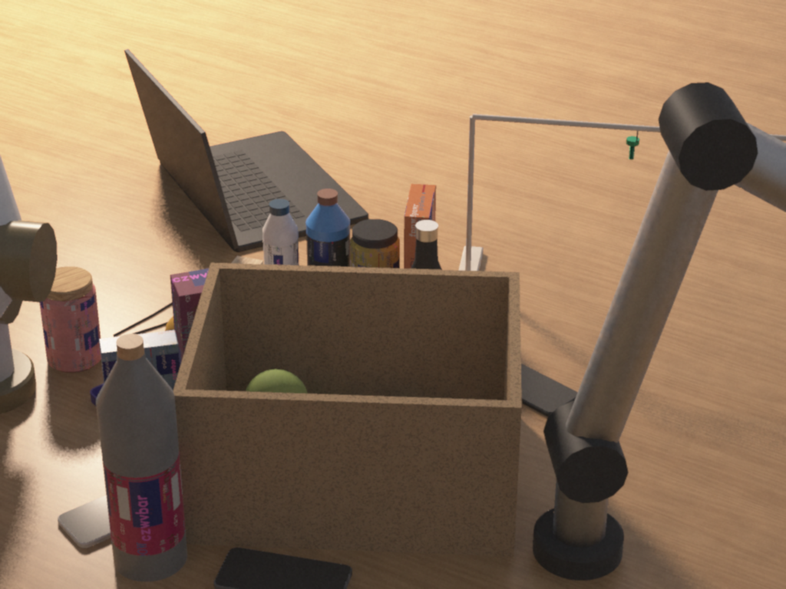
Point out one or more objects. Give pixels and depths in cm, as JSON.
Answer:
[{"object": "laptop", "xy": [238, 168], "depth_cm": 285.6}]

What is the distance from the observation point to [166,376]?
83.92 inches

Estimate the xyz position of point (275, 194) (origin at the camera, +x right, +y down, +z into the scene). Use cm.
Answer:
(-19.5, -16.5, 277.7)

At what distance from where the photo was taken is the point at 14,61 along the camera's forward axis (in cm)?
326.5

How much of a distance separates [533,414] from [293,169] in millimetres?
779

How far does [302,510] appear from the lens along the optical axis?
6.575 feet

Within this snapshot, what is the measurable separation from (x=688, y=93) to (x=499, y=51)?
159.2 cm

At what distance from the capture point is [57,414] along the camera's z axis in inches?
89.38

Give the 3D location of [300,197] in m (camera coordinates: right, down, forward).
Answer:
(-0.152, -0.160, 2.770)

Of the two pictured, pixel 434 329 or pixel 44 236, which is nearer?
pixel 44 236

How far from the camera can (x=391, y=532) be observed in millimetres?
2014

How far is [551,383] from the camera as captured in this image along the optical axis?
2.321m

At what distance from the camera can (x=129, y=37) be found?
11.042 feet

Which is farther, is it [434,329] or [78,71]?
[78,71]

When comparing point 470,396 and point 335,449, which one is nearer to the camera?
point 335,449

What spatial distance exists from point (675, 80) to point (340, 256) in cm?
99.3

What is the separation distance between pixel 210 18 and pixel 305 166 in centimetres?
72.3

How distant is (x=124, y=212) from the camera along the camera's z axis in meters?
2.752
